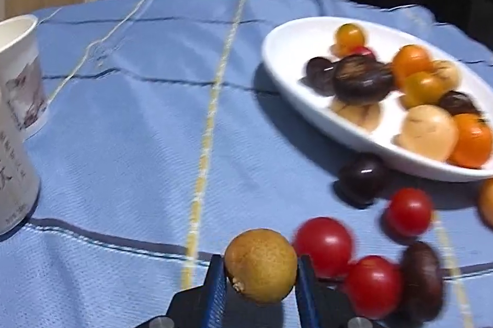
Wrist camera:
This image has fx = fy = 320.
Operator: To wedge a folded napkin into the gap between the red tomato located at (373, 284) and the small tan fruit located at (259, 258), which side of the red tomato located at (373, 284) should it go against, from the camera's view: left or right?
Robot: left
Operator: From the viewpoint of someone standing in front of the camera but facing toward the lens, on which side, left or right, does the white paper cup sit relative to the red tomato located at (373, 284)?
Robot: right
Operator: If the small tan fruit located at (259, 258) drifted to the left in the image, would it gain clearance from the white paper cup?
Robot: no
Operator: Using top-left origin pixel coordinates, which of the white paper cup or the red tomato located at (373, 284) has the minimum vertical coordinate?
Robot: the white paper cup
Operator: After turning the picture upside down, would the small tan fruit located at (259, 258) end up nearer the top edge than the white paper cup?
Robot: yes
